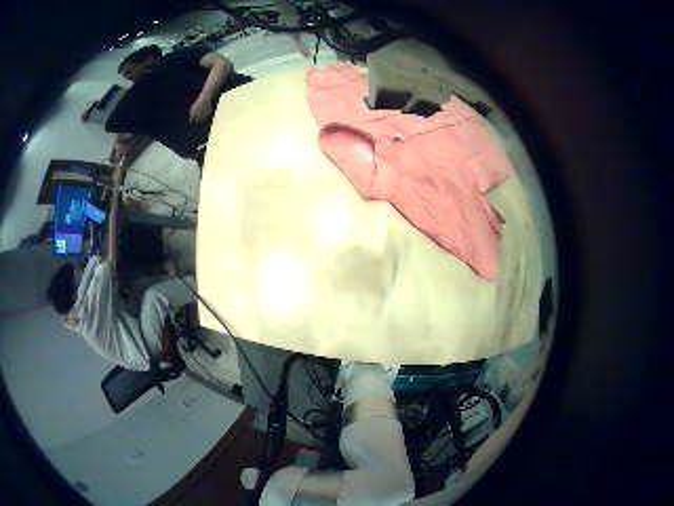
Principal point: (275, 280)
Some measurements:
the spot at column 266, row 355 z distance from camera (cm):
52.9
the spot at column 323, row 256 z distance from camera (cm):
26.8
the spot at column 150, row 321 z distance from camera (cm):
78.7
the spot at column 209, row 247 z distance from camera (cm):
36.2
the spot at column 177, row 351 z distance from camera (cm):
102.9
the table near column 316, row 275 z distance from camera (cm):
27.6
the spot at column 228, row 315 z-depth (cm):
36.3
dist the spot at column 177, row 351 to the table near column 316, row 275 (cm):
124.6
